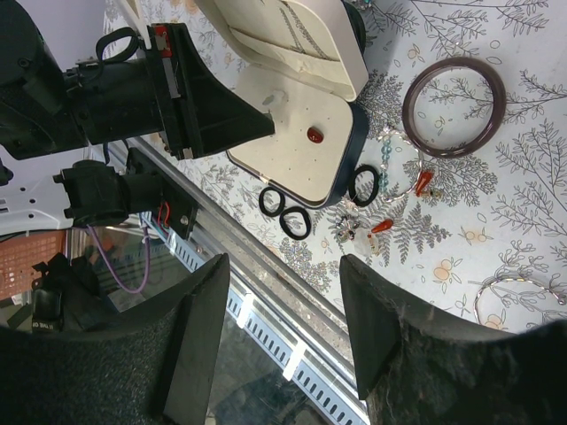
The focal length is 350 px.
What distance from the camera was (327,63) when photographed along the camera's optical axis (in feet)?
0.935

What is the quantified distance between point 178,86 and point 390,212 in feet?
0.704

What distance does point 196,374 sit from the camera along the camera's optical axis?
9.6cm

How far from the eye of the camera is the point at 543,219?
255 mm

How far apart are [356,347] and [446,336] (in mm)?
63

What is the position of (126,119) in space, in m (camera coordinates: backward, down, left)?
(-0.255, -0.072, 0.119)

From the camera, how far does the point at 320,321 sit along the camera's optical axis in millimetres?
408

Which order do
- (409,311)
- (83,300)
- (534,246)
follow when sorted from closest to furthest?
1. (409,311)
2. (534,246)
3. (83,300)

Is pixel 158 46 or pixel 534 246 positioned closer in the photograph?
pixel 158 46

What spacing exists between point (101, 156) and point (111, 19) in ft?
0.822

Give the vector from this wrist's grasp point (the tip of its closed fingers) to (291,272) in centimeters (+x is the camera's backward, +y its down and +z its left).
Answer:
(-27.4, 4.9, -0.7)

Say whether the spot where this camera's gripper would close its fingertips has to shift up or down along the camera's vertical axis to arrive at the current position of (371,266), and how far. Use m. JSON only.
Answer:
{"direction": "down", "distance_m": 0.033}

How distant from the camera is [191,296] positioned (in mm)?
95

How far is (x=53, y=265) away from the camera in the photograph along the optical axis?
2.710 ft

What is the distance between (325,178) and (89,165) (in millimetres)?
336

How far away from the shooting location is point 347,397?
0.399m

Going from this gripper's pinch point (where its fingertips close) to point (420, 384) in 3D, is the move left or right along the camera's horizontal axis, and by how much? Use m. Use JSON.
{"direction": "right", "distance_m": 0.025}

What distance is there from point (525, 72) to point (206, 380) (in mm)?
287

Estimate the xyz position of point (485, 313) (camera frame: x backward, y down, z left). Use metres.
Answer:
(-0.291, 0.083, -0.169)

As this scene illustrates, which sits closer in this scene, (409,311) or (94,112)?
(409,311)

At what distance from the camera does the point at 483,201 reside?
0.278m

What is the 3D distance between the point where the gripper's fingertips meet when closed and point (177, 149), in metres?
0.162

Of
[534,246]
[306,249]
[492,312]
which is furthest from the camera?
[306,249]

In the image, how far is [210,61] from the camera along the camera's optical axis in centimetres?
45.4

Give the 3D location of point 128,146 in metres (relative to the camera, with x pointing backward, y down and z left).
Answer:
(-0.621, -0.126, 0.285)

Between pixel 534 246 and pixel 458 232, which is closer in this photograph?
pixel 534 246

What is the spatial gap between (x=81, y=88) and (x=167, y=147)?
0.225 feet
